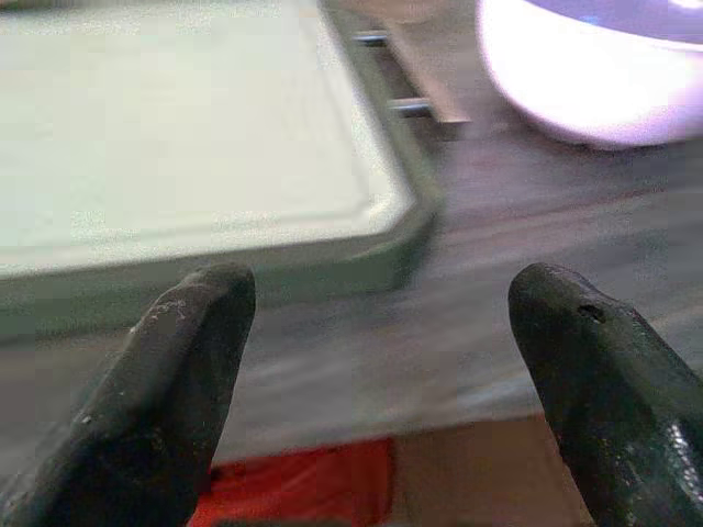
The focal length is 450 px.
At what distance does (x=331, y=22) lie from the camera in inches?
9.62

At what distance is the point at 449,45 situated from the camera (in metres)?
0.27

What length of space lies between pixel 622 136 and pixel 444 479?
78.7cm

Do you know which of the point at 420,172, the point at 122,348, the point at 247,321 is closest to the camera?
the point at 122,348

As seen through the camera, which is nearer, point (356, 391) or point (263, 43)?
point (356, 391)

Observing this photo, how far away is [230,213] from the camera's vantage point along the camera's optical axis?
0.14m

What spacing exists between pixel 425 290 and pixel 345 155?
0.186 ft

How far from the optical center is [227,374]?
83mm

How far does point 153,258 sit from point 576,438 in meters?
0.11

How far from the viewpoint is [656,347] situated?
6.6cm

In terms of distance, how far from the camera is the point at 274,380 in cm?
12.3

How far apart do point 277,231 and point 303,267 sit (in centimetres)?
1.4

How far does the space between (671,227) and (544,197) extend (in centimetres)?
4.8

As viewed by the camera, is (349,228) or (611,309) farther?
(349,228)

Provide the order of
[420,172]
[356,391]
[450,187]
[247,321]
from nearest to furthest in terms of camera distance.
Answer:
[247,321] → [356,391] → [420,172] → [450,187]

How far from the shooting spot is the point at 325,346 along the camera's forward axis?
131mm

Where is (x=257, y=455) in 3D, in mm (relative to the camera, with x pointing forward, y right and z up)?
(112, -25, -48)

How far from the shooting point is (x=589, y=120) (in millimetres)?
190

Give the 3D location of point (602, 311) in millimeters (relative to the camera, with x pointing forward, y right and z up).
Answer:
(74, 41, -8)

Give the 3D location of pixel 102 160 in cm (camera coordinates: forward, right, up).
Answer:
(15.2, -8.8, 3.6)

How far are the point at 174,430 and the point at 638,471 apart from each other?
6.4 centimetres

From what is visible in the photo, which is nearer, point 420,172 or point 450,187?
point 420,172

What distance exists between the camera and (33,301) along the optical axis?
4.67 inches
